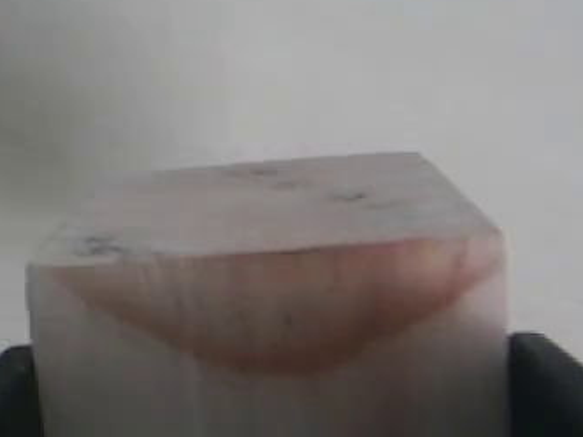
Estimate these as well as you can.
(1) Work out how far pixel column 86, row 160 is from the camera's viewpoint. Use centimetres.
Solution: 25.9 cm from the camera.
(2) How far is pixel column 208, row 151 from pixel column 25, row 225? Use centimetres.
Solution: Around 6.3 cm, point to point.
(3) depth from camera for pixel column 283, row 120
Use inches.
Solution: The depth is 9.8 in.
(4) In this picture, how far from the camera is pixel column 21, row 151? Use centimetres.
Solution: The camera is 26.1 cm from pixel column 21, row 151.
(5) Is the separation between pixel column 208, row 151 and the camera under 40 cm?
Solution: Yep
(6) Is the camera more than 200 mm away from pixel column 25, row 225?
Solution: Yep
